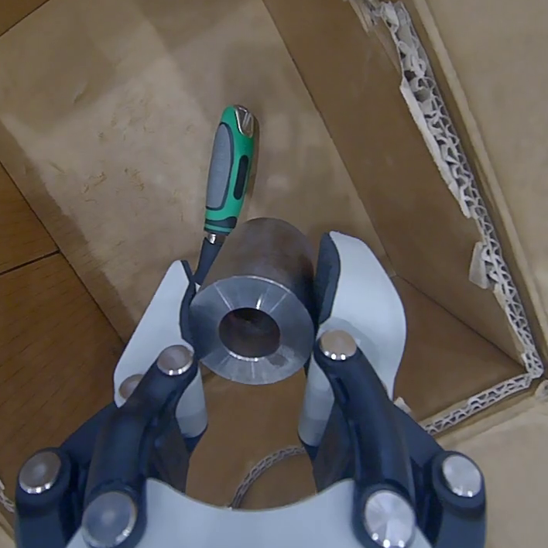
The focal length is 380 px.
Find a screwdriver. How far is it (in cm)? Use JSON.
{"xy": [231, 161], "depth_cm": 24.3}
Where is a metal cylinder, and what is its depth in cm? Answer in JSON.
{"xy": [251, 314], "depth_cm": 11.3}
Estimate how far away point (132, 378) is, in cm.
8.5
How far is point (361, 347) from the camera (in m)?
0.094
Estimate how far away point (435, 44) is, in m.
0.107
